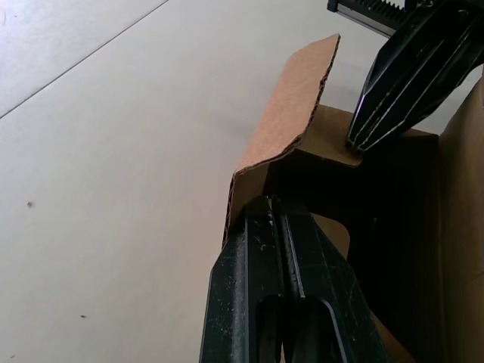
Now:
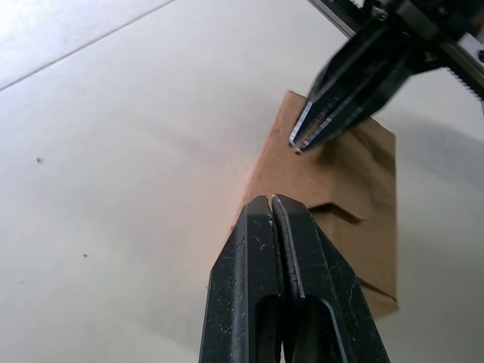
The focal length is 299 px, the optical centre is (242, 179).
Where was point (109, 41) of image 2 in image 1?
[104, 55]
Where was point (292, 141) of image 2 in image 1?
moved
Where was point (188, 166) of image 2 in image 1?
[195, 196]
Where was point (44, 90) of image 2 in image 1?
[35, 120]
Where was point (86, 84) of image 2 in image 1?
[80, 107]
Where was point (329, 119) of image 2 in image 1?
moved
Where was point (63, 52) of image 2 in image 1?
[55, 73]
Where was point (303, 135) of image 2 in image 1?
moved
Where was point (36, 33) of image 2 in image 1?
[27, 55]
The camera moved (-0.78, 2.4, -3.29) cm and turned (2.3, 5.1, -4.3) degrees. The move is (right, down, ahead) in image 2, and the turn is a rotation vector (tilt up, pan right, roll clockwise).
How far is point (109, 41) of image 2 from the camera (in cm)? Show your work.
Match in image 1: (104, 55)
Lens distortion: small
With the camera's turn undone = (104, 55) rotated by (-2.3, -5.1, 4.3) degrees = (83, 52)
Shift in x = 83 - 109 = -26 px
Pixels from centre = 83 - 242 = -159 px
Depth = (focal length * move right - pixels from centre * move ahead) / shift = (299 * (-0.78) - (-159) * (-3.29)) / (-26) = (-233.22 - 523.11) / (-26) = -756.33 / (-26) = 29.1 cm
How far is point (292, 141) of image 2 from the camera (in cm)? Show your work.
Match in image 1: it moved, so can't triangulate
Depth ≈ 12.9 cm
